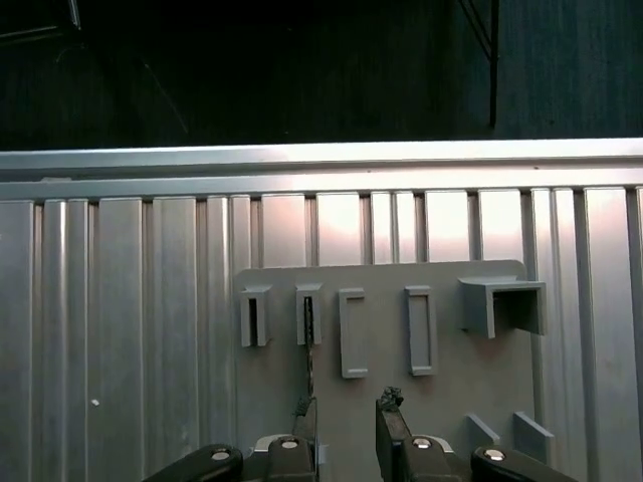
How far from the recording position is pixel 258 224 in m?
0.293

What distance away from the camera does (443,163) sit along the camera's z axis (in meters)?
0.293

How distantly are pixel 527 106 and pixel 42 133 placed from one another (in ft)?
4.598

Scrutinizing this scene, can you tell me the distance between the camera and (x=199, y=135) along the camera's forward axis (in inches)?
44.17

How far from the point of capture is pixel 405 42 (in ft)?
3.795

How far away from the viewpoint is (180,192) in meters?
0.289

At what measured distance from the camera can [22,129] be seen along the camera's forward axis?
112.0 cm

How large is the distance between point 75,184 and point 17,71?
118.0 cm

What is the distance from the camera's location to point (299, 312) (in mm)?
259

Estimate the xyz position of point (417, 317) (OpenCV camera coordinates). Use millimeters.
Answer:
(66, 49, 272)

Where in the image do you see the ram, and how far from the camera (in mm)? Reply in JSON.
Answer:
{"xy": [308, 346], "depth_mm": 267}

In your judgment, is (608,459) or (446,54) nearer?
(608,459)

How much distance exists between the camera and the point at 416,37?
3.800ft

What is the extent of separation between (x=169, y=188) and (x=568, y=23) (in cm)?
139.4

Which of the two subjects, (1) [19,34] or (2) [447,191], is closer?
(2) [447,191]

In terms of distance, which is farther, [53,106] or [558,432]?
[53,106]

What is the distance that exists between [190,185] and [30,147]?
3.697 feet

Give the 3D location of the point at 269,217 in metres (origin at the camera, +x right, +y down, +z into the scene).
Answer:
(-0.036, -0.021, 0.289)
